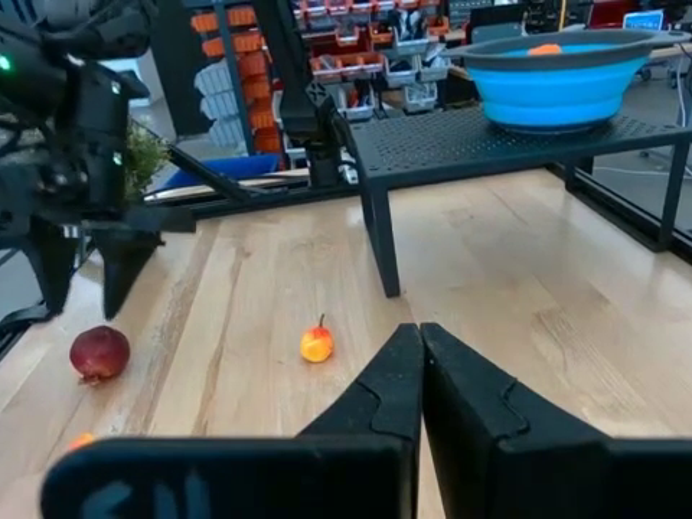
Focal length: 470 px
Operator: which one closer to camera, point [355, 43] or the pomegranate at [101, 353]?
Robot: The pomegranate at [101, 353]
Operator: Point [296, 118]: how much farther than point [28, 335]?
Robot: 16.6cm
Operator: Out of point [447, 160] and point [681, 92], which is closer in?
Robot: Point [447, 160]
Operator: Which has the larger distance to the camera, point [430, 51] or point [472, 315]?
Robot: Point [430, 51]
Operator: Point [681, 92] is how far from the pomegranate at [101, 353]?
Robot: 317.7cm
